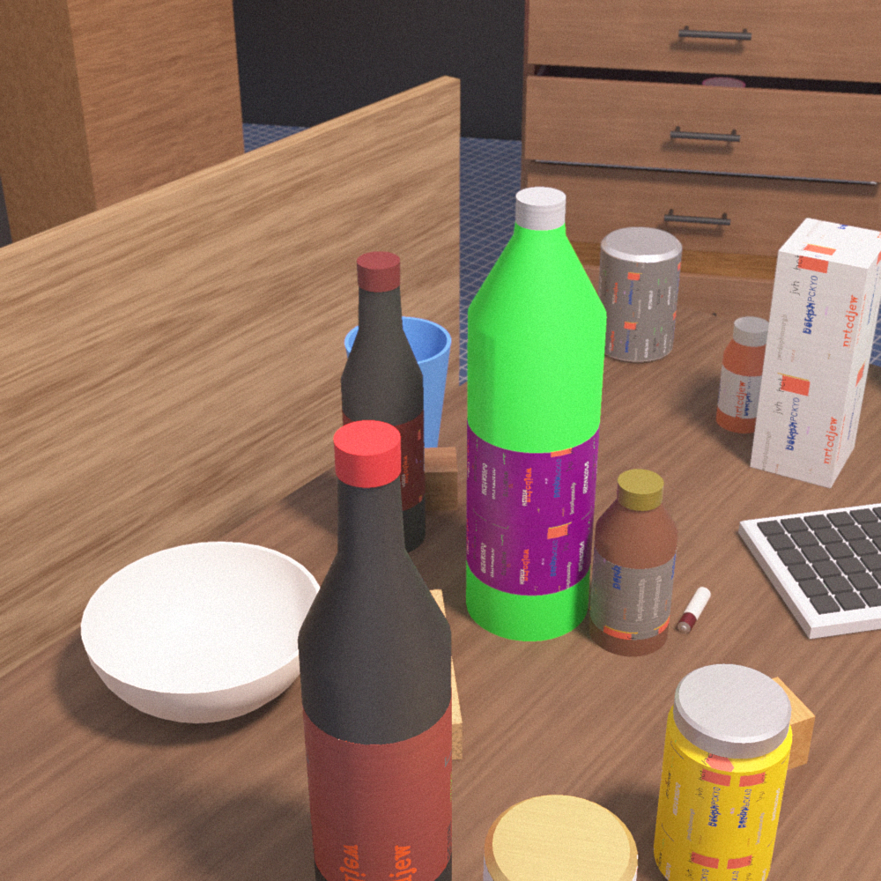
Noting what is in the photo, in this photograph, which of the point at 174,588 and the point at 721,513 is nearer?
the point at 174,588

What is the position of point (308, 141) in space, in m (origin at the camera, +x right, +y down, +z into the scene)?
(-0.126, -0.287, 1.336)

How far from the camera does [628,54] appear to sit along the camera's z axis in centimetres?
213.6

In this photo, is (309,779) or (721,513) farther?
(721,513)

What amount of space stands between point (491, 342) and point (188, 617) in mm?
299

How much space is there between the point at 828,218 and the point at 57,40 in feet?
4.670

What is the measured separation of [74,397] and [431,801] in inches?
24.65

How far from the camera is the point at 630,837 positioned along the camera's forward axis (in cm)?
67.8

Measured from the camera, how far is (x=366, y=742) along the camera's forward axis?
0.673m

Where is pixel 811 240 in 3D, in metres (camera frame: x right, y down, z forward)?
(0.285, -0.153, 1.071)

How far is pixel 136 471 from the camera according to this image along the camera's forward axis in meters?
1.295

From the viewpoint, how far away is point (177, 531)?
4.490 ft

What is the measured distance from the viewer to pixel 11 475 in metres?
1.177

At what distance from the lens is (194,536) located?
4.563ft

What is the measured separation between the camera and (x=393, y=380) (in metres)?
0.982

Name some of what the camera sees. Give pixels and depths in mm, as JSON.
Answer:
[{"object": "jar", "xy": [722, 775], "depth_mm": 723}]

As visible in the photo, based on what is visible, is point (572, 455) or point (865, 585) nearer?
point (572, 455)

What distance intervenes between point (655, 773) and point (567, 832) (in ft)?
0.650
